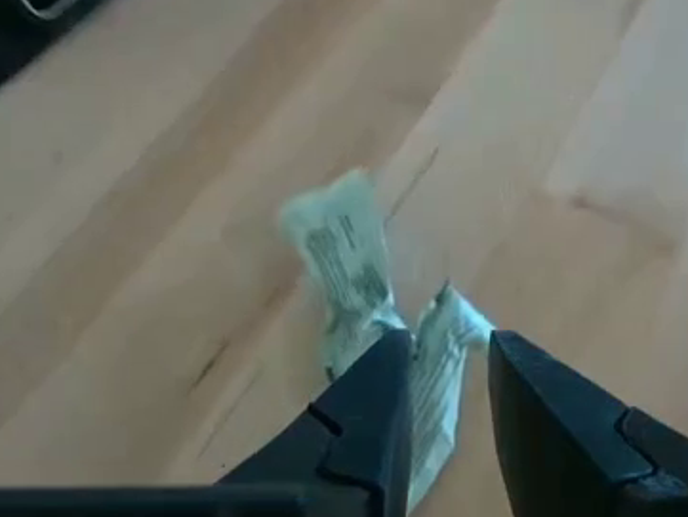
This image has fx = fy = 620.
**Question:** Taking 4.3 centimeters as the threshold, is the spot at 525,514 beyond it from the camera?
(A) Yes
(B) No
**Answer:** (A)

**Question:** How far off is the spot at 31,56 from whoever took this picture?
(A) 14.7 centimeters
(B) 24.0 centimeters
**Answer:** (B)

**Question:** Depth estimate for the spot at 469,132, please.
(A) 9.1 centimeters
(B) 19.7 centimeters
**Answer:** (B)

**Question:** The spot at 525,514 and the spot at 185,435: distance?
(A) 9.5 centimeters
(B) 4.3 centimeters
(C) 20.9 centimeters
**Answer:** (A)

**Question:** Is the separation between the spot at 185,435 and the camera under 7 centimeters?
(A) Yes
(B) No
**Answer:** (B)

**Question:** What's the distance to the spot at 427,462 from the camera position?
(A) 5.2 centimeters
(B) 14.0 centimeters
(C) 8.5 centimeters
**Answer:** (B)

